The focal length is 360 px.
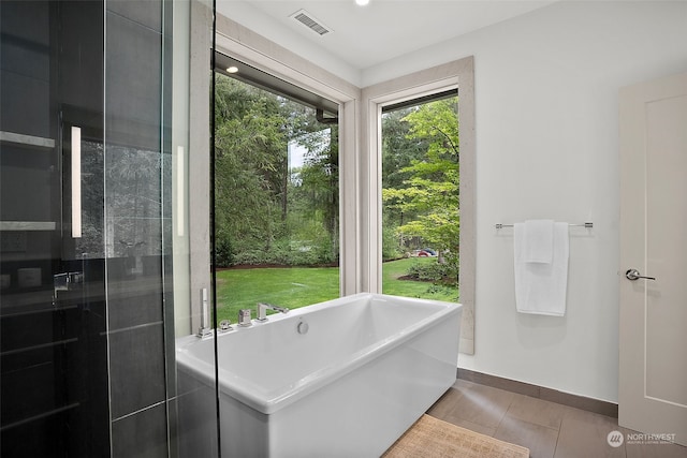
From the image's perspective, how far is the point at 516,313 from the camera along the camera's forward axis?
2.61 metres

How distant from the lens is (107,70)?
613mm

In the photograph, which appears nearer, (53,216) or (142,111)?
(53,216)

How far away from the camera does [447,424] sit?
220 centimetres

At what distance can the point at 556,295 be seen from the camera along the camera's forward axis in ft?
7.91

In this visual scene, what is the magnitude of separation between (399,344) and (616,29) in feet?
7.76

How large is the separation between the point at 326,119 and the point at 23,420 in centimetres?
310

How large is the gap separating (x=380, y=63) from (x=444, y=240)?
171 centimetres

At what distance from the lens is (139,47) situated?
0.67 metres

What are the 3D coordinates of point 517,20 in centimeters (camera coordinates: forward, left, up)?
(264, -126, 151)

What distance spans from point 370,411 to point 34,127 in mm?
1661

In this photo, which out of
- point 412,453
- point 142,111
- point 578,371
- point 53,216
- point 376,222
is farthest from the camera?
point 376,222

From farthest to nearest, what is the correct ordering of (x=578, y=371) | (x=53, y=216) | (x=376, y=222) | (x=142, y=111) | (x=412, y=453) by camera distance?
(x=376, y=222) > (x=578, y=371) > (x=412, y=453) > (x=142, y=111) > (x=53, y=216)

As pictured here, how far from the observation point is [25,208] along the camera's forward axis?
20.7 inches

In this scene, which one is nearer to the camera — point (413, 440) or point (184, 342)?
point (184, 342)

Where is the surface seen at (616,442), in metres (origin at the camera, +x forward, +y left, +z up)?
(2.02, -1.51, -1.18)

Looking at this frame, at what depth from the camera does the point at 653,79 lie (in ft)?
6.89

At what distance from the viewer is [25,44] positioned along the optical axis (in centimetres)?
51

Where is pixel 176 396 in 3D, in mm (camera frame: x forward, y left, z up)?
(745, 341, -342)

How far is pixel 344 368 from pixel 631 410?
1.85 metres

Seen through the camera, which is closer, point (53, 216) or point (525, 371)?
point (53, 216)

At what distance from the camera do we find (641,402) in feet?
6.86

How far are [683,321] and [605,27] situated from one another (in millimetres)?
1823
